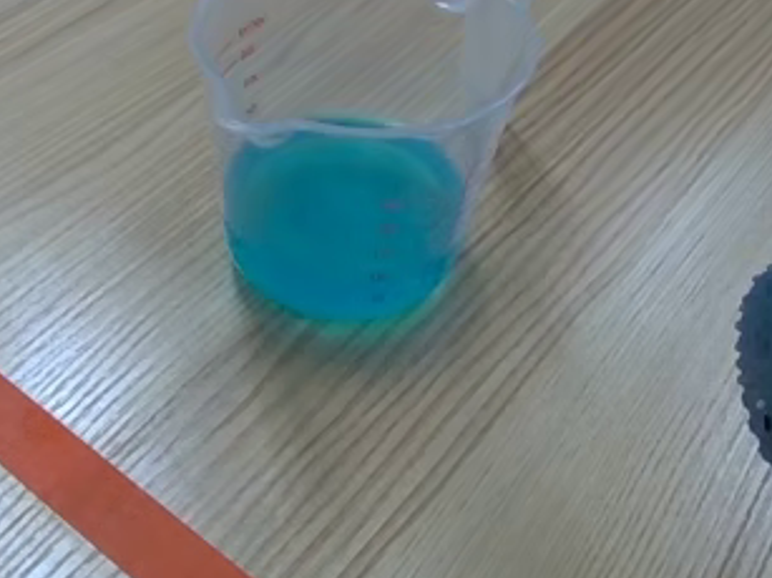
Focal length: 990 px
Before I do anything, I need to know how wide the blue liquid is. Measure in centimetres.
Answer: That'd be about 6.8 centimetres.
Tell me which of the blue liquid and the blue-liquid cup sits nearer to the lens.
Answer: It looks like the blue liquid is nearer.
